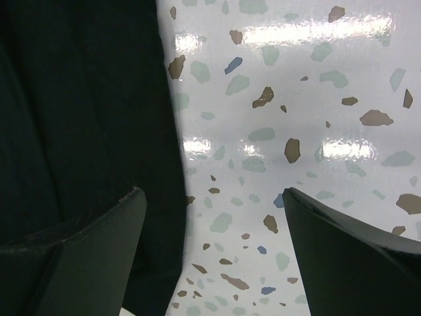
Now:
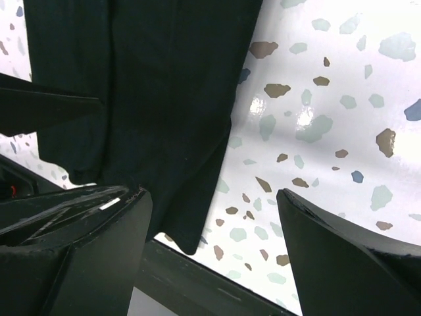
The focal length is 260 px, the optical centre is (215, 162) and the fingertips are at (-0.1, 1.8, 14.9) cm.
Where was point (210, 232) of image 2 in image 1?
[170, 314]
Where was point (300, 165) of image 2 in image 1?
[220, 249]
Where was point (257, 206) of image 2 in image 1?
[200, 285]
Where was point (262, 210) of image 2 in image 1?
[205, 288]
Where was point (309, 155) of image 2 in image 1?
[224, 240]
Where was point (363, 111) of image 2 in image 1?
[248, 206]
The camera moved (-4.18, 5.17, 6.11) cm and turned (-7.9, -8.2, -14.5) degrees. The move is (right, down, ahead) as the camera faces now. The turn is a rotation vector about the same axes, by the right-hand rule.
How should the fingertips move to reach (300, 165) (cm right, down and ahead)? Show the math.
Match in image 1: (220, 249)
Lens distortion: small
Without the rotation = (220, 249) rotated by (7.9, 8.2, 14.5) degrees = (239, 215)
Disparity in x = 239 - 300 = -61 px
Pixels from centre = 239 - 215 = 24 px
Depth = (focal length · move right - pixels from centre · move ahead) / disparity = (260 · (-4.18) - 24 · 6.11) / (-61) = (-1086.8 - 146.64) / (-61) = -1233.44 / (-61) = 20.2 cm
Right of the camera = (x - centre x) · depth / focal length = (300 - 215) · 20.2 / 260 = 6.6 cm
Down from the camera = (y - centre y) · depth / focal length = (165 - 162) · 20.2 / 260 = 0.2 cm
Offset = (right, down, depth) - fingertips = (6.6, 0.2, 20.2) - (-0.1, 1.8, 14.9) = (6.7, -1.6, 5.3) cm
Between the fingers? no
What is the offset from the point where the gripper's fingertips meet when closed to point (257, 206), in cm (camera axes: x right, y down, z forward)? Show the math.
Match in image 1: (200, 285)
Lens distortion: small
Without the rotation = (200, 285) rotated by (7.9, 8.2, 14.5) degrees = (212, 241)
Disparity in x = 212 - 257 = -45 px
Pixels from centre = 212 - 215 = -3 px
Depth = (focal length · move right - pixels from centre · move ahead) / disparity = (260 · (-4.18) - (-3) · 6.11) / (-45) = (-1086.8 - (-18.33)) / (-45) = -1068.47 / (-45) = 23.7 cm
Right of the camera = (x - centre x) · depth / focal length = (257 - 215) · 23.7 / 260 = 3.8 cm
Down from the camera = (y - centre y) · depth / focal length = (206 - 162) · 23.7 / 260 = 4.0 cm
Offset = (right, down, depth) - fingertips = (3.8, 4.0, 23.7) - (-0.1, 1.8, 14.9) = (3.9, 2.2, 8.8) cm
Between the fingers? no
